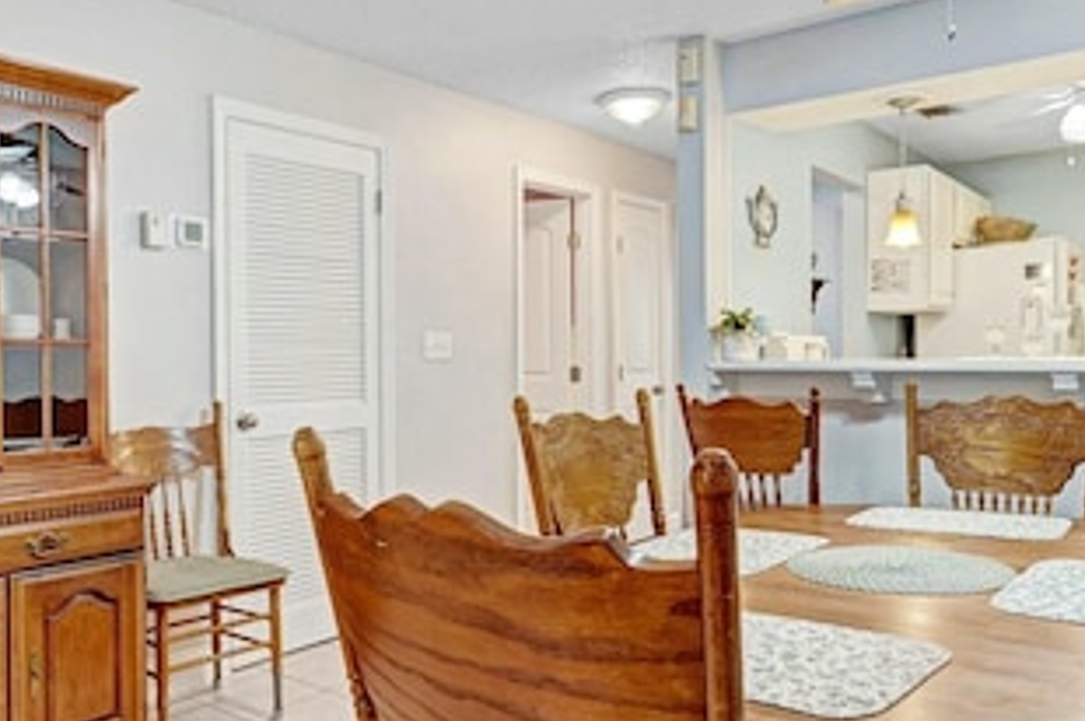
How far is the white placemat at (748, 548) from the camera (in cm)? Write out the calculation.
Edges: (631, 547), (823, 546)
Real span ≈ 36.8 cm
Apparent span = √((823 − 631)² + (547 − 546)²) = 192 px
Focal length ≈ 1000 px
Depth = focal length × real span ÷ apparent span = 1000 × 36.8 ÷ 192 = 191.7 cm
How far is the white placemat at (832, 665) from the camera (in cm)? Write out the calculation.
Edges: (741, 628), (947, 664)
Real span ≈ 25.6 cm
Apparent span = √((947 − 741)² + (664 − 628)²) = 209 px
Depth = focal length × real span ÷ apparent span = 1000 × 25.6 ÷ 209 = 122.5 cm
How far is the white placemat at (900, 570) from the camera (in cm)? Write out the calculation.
Edges: (785, 566), (1014, 575)
Real span ≈ 39.4 cm
Apparent span = √((1014 − 785)² + (575 − 566)²) = 229 px
Depth = focal length × real span ÷ apparent span = 1000 × 39.4 ÷ 229 = 172.1 cm
